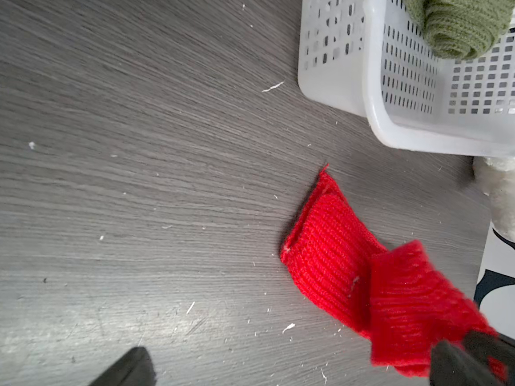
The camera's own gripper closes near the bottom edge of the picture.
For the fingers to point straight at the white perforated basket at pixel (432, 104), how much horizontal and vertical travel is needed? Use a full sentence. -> The gripper is lined up with the white perforated basket once it moves 7.9 inches to the right and 0.4 inches up.
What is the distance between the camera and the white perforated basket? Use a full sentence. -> From the lens, the white perforated basket is about 16.0 inches away.
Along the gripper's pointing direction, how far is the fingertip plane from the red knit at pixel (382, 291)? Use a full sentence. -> Moving straight along its axis, the tool tip reaches the level of the red knit at pixel (382, 291) after 5.5 inches.
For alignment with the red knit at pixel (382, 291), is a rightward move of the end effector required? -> yep
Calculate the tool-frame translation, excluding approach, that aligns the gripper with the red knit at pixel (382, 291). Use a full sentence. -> The gripper should go 3.4 inches to the right and 4.0 inches down.
